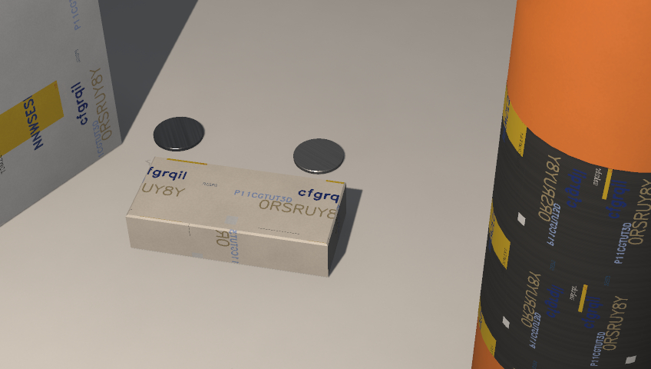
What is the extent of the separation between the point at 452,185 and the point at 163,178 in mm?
137

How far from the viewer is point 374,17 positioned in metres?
0.658

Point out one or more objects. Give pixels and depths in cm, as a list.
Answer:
- box (238, 216): 50.8 cm

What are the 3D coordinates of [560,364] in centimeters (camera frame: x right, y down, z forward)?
(8.1, 6.2, 40.0)

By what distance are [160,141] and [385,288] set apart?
0.146m

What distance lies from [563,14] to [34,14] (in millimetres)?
259

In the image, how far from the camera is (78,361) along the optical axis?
476 millimetres

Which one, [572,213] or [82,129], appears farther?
[82,129]

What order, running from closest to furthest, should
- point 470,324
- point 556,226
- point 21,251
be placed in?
point 556,226 < point 470,324 < point 21,251

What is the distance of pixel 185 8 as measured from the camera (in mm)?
665

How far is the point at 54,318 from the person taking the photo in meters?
0.493

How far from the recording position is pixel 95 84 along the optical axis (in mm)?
542

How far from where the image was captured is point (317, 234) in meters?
0.500

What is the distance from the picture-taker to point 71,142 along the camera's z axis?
54.7cm

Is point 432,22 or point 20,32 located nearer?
point 20,32

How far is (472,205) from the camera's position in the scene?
21.37 inches

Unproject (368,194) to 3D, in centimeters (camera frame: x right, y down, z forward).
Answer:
(2.0, 0.5, 54.9)

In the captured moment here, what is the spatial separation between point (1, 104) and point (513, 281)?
0.242 metres
